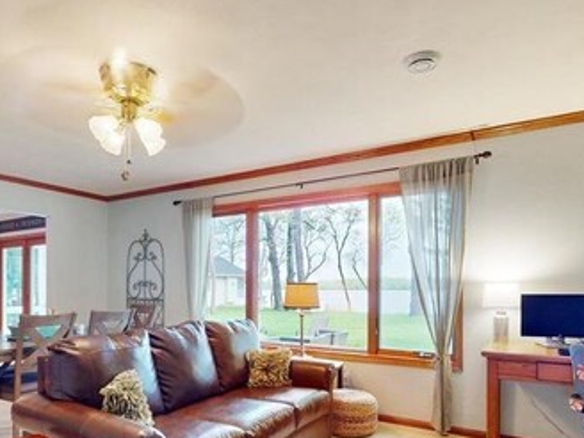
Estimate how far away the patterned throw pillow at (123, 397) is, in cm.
230.3
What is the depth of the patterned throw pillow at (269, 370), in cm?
354.9
